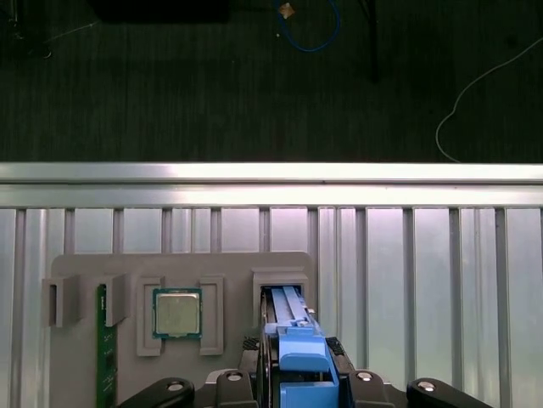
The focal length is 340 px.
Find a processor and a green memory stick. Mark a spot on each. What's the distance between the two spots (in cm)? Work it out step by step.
Processor: at (176, 313), depth ~ 24.8 cm
Green memory stick: at (103, 357), depth ~ 23.9 cm
Offset across the image ~ 5.9 cm
Depth offset = 24.8 - 23.9 = 0.9 cm
Total distance = sqrt(offset across the image**2 + depth offset**2) = sqrt(5.9**2 + 0.9**2) = 6.0 cm
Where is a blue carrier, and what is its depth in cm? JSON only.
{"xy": [302, 352], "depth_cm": 12.5}
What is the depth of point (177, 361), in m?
0.257
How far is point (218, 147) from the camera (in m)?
1.087
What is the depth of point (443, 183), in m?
0.282
